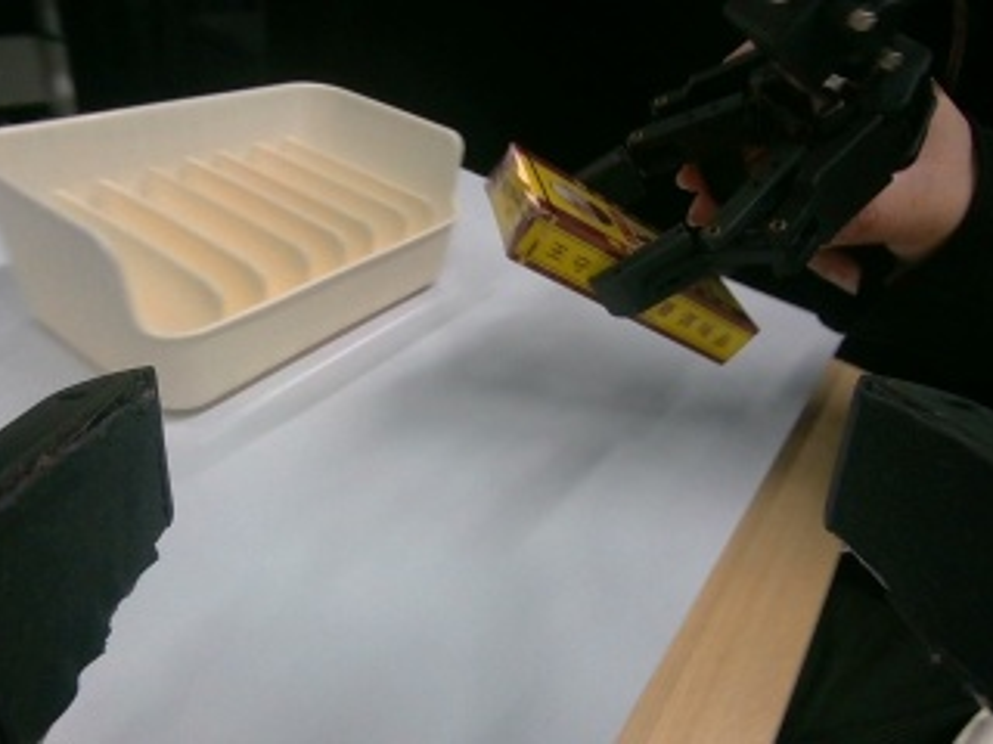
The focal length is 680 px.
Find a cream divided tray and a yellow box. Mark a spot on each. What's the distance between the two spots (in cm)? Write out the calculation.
Cream divided tray: at (228, 221), depth ≈ 34.7 cm
Yellow box: at (569, 234), depth ≈ 24.7 cm
Offset in the image plane ≈ 15.8 cm
Depth offset = 34.7 - 24.7 = 10.0 cm
Straight-line distance = √(offset in the image plane² + depth offset²) = √(15.8² + 10.0²) = 18.7 cm
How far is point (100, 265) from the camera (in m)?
0.259
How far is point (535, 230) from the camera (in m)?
0.244
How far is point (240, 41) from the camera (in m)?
1.726
